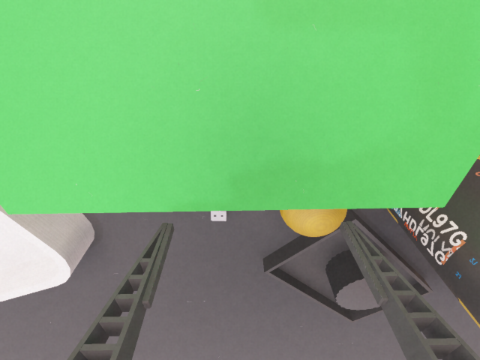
Question: Looking down the gripper's axis, how far ahead of the tips is the tray seen at (x=316, y=259)?
Options: 0.007 m | 0.057 m | 0.028 m | 0.014 m
Answer: 0.057 m

Question: Distance the end effector must still advance to come level with the cap seen at (x=349, y=283)?
Options: 0.016 m | 0.028 m | 0.093 m | 0.051 m
Answer: 0.028 m

Question: which way to nudge the arm for the cap seen at (x=349, y=283), left or right
Options: left | right
Answer: right

Question: How far across, left or right, is the box seen at (x=236, y=104) from the jaws? (Unit: m)
Answer: left by 0.009 m

Question: How far forward until the jaws are level with the point at (x=1, y=265)?
Options: 0.117 m | 0.058 m | 0.235 m
Answer: 0.058 m

Question: The tray seen at (x=316, y=259) sideways from the fingers: how far?
Options: right by 0.065 m | left by 0.065 m
Answer: right by 0.065 m

